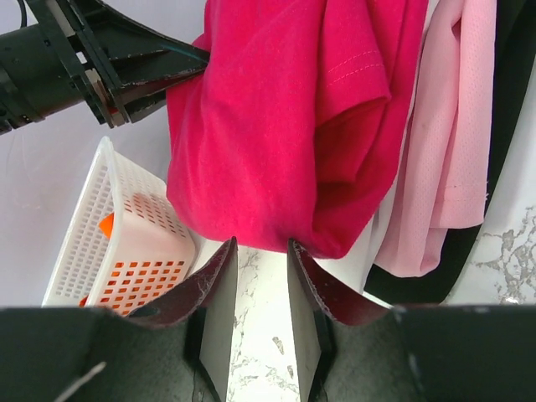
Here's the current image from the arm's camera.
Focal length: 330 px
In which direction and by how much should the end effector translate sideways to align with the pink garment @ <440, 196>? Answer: right by 8.3 cm
